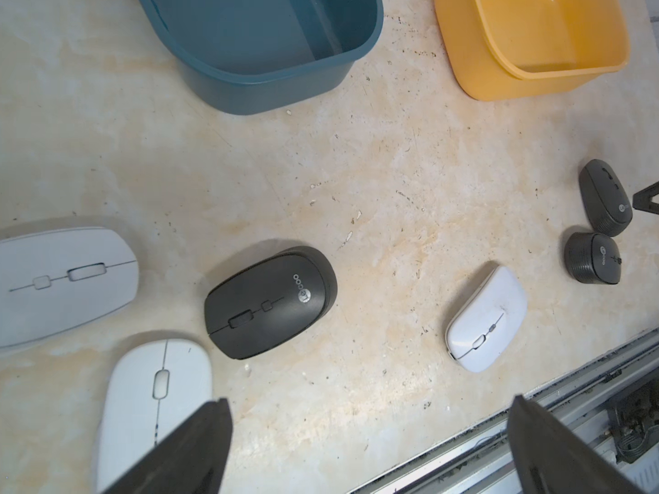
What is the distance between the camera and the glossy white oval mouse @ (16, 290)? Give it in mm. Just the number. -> 163
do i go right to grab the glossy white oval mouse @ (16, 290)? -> nope
